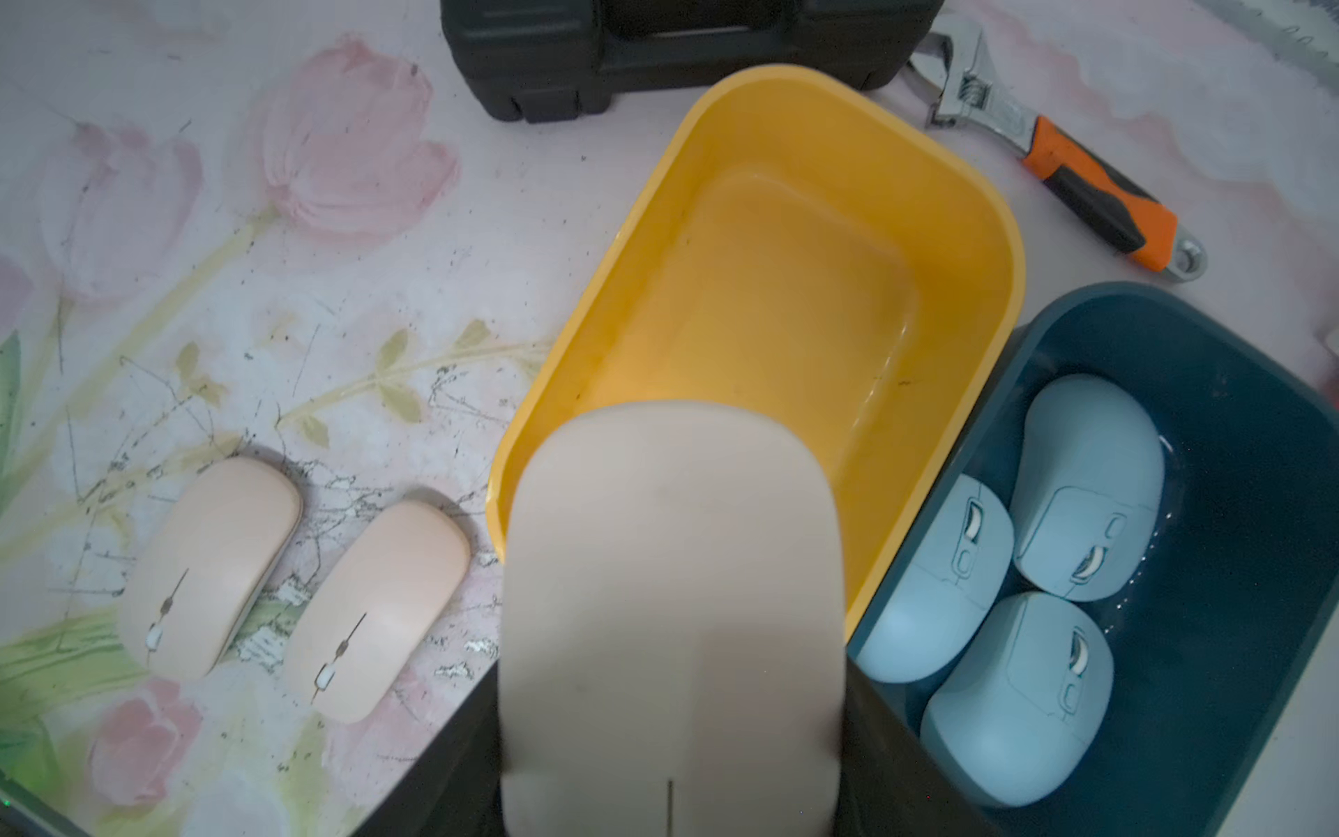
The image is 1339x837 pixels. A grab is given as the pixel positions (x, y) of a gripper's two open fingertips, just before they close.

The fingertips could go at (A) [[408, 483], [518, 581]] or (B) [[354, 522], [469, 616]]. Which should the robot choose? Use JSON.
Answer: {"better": "B", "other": "slips"}

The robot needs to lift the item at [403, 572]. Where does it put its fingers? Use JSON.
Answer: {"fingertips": [[327, 558], [444, 652]]}

